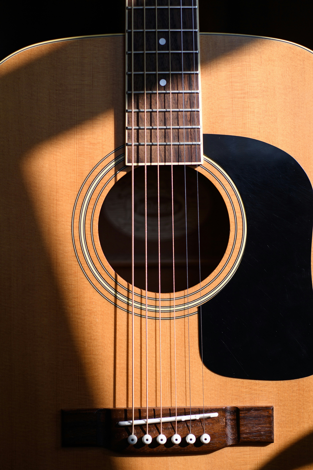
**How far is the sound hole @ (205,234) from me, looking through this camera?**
About 41.3 cm.

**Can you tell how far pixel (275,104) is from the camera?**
34.4 cm, roughly.

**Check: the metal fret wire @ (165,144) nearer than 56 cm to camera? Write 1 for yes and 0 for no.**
1

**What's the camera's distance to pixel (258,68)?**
Depth: 34.4 cm.

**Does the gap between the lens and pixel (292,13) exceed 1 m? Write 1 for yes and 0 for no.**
0

